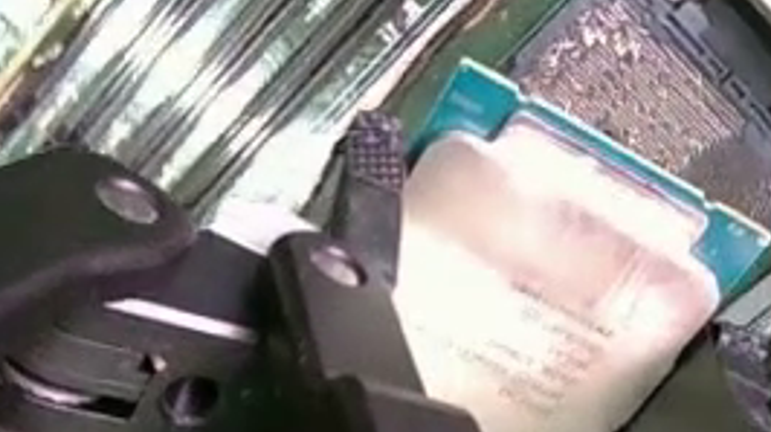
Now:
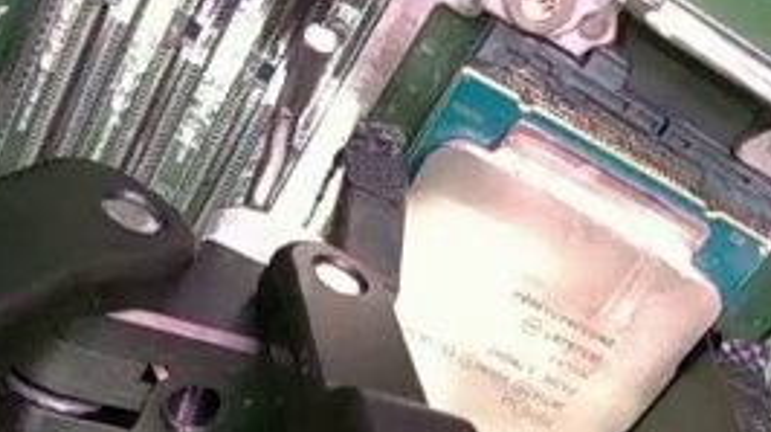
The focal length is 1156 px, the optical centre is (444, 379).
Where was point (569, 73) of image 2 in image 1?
[663, 14]
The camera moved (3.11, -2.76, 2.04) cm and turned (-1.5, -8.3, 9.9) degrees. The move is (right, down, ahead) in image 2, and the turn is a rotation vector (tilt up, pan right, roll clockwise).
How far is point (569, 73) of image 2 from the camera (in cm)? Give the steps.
Same point in image 1: (663, 14)
Lens distortion: small
Without the rotation = (663, 14) rotated by (1.5, 8.3, -9.9) degrees = (772, -82)
Shift in x = 772 - 569 = 203 px
Pixels from centre = 772 - 444 = 328 px
Depth = (focal length * move right - pixels from centre * move ahead) / shift = (1156 * 3.11 - 328 * 2.04) / 203 = (3595.16 - 669.12) / 203 = 2926.04 / 203 = 14.4 cm
